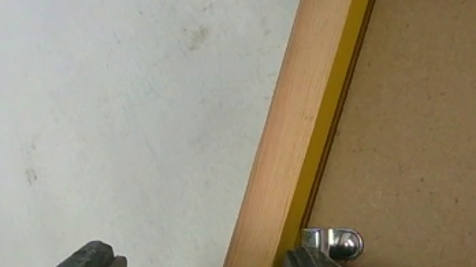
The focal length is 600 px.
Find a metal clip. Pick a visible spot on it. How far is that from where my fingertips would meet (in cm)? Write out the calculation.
Where the fingertips would meet: pixel (200, 255), depth ≈ 14.9 cm
Metal clip: pixel (331, 237), depth ≈ 15.1 cm
Forward = object depth − fingertip depth = 15.1 − 14.9 = 0.2 cm
Right of the fingertips ≈ 3.3 cm
Down from the fingertips ≈ -0.4 cm
Total distance = √(forward² + right² + down²) = √(0.2² + 3.3² + (-0.4)²) = 3.3 cm
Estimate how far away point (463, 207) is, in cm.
13.1
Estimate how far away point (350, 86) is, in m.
0.15
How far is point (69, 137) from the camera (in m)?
0.24
